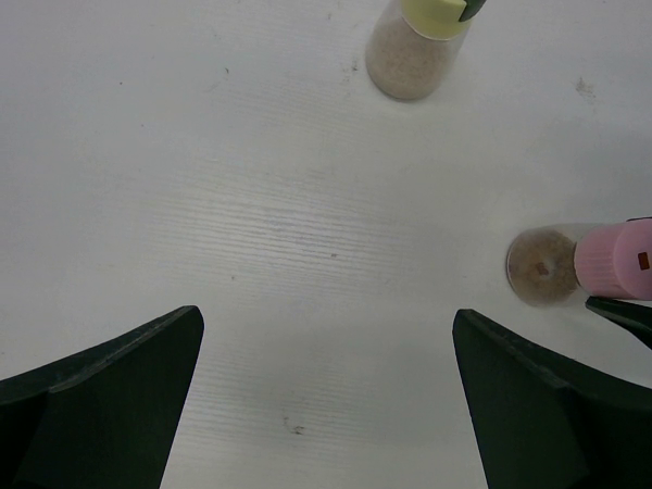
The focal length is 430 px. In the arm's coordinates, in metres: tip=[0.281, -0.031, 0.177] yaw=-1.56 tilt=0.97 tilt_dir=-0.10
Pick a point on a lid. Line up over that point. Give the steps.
Lid: at (436, 19)
Going straight down, the gripper lands at: (301, 308)
Error right in the image ≈ 0.069 m
Error up in the image ≈ 0.165 m
Image right, in the arm's axes = (cos(yaw), sin(yaw)) = (cos(-1.56), sin(-1.56)) = (0.011, -1.000)
Image up, in the arm's axes = (-sin(yaw), cos(yaw)) = (1.000, 0.011)
Move = error right · image right + error up · image up = 0.069 · (0.011, -1.000) + 0.165 · (1.000, 0.011) = (0.166, -0.067) m
New position = tip + move = (0.281, -0.031) + (0.166, -0.067) = (0.447, -0.098) m
Distance to move = √(0.166² + (-0.067)²) = 0.179 m
Lined up before moving (within 0.02 m)? 0.179 ≥ 0.02, so no
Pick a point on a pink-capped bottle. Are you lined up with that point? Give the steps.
Pink-capped bottle: at (634, 260)
Going straight down, the gripper lands at: (301, 308)
Error right in the image ≈ 0.175 m
Error up in the image ≈ 0.028 m
Image right, in the arm's axes = (cos(yaw), sin(yaw)) = (cos(-1.56), sin(-1.56)) = (0.011, -1.000)
Image up, in the arm's axes = (-sin(yaw), cos(yaw)) = (1.000, 0.011)
Move = error right · image right + error up · image up = 0.175 · (0.011, -1.000) + 0.028 · (1.000, 0.011) = (0.030, -0.175) m
New position = tip + move = (0.281, -0.031) + (0.030, -0.175) = (0.311, -0.206) m
Distance to move = √(0.030² + (-0.175)²) = 0.178 m
Lined up (within 0.02 m)? 0.178 ≥ 0.02, so no
